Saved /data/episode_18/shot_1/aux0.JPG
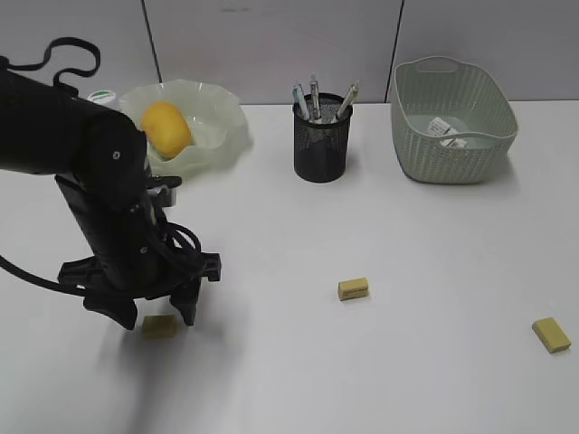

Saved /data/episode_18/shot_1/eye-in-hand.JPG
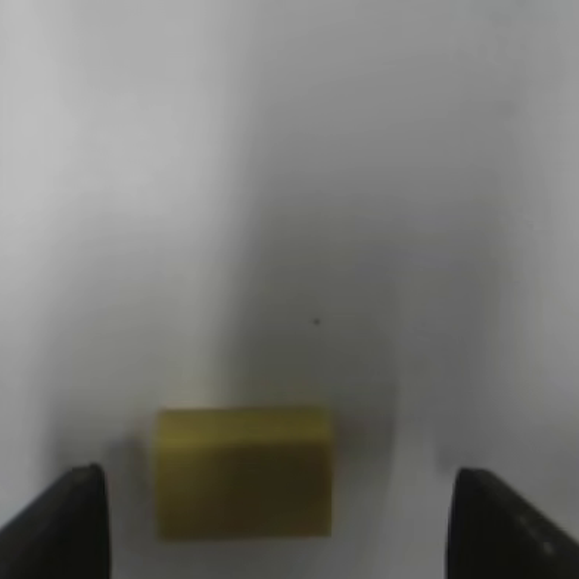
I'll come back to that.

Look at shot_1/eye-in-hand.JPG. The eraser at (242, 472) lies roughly 0.5 inches from the fingertips.
